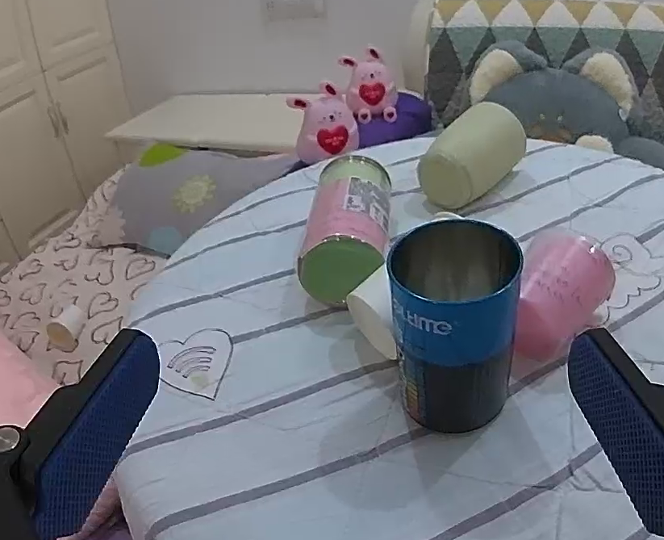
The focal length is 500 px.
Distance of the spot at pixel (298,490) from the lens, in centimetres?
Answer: roughly 25.3 cm
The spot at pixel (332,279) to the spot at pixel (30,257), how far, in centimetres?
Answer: roughly 131.0 cm
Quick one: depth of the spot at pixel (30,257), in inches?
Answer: roughly 51.2 in
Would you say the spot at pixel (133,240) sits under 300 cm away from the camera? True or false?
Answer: true
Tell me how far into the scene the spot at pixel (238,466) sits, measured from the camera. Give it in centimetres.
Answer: roughly 27.0 cm
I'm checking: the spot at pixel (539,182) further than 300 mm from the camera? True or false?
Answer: true
